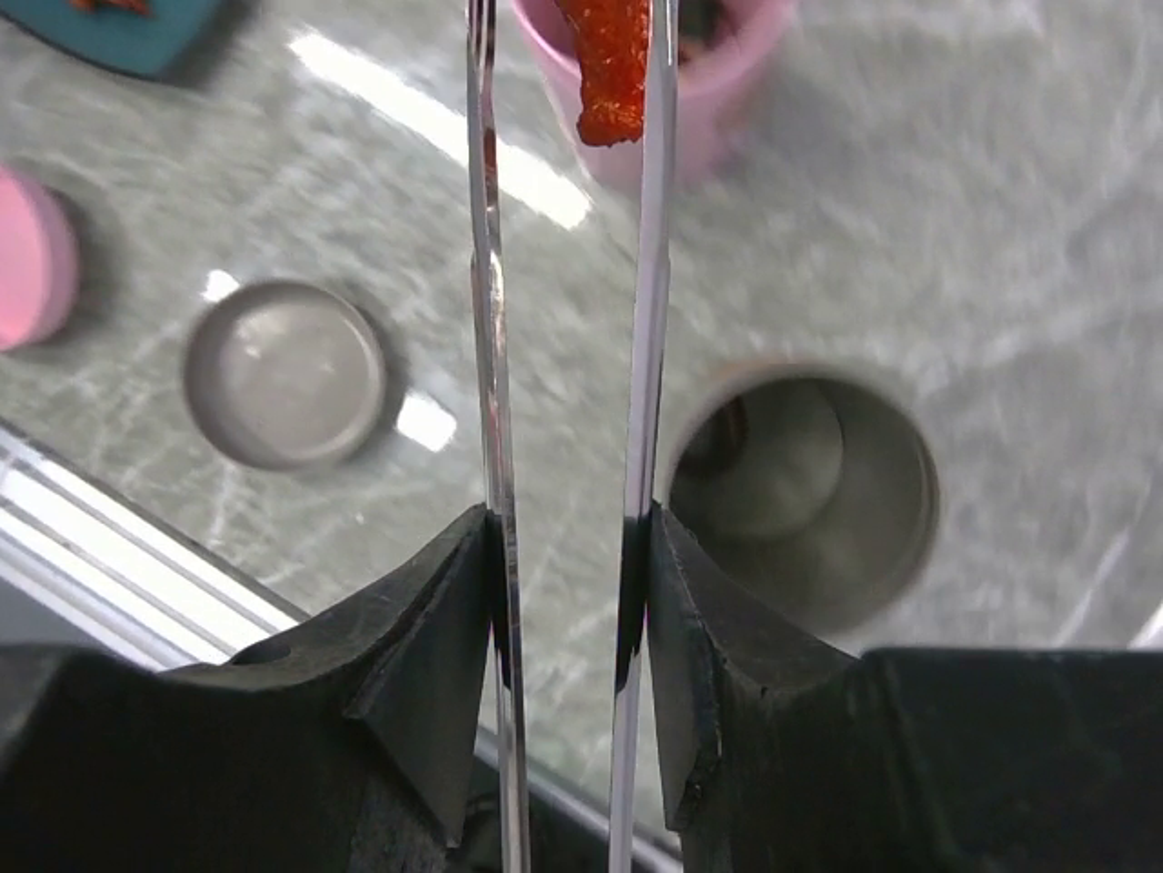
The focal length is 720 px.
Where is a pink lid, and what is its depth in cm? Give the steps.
Pixel: (39, 246)
Endpoints: (39, 184), (39, 339)
Apparent span = 339 − 184 = 155 px
Actual span ≈ 8.8 cm
Depth = focal length × actual span / apparent span = 720 × 8.8 / 155 = 40.9 cm
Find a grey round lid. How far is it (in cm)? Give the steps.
Pixel: (284, 373)
Endpoints: (186, 387), (385, 362)
Apparent span = √((385 − 186)² + (387 − 362)²) = 201 px
Actual span ≈ 11.0 cm
Depth = focal length × actual span / apparent span = 720 × 11.0 / 201 = 39.4 cm
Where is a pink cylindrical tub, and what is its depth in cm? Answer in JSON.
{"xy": [720, 82], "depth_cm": 26.2}
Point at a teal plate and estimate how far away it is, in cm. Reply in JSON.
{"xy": [142, 46], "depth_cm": 40.3}
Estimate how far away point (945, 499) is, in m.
0.41
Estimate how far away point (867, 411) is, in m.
0.40
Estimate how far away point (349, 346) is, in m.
0.43
